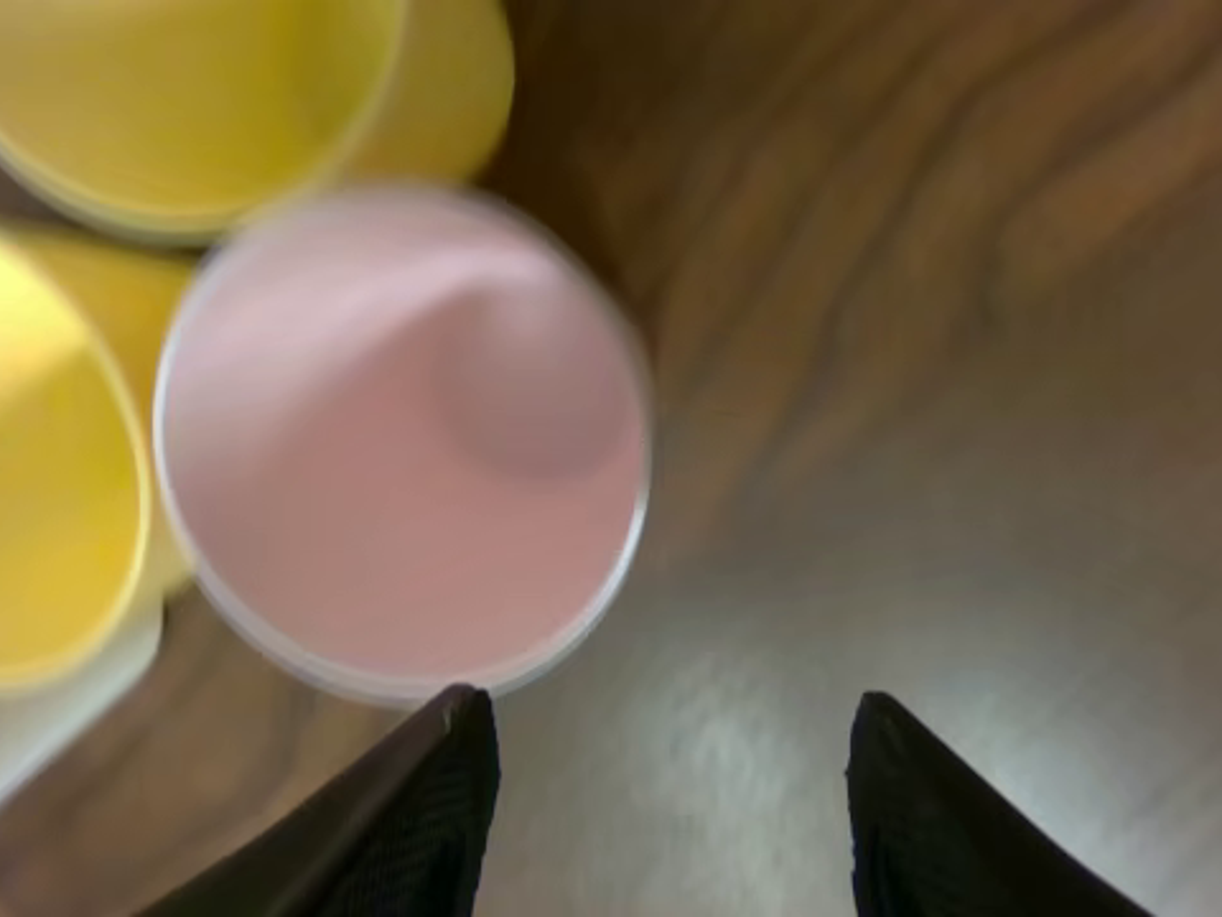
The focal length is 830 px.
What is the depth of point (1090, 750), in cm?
20.6
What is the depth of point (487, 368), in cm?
19.6
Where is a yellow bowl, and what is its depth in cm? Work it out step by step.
Location: (16, 546)
Edge pixels: (21, 233), (21, 686)
Size in the image = 686 − 233 = 453 px
Actual size ≈ 7.6 cm
Distance from the camera = focal length × actual size ÷ size in the image = 830 × 7.6 ÷ 453 = 13.9 cm
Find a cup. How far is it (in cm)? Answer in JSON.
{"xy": [169, 113], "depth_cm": 14.4}
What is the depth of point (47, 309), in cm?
13.8
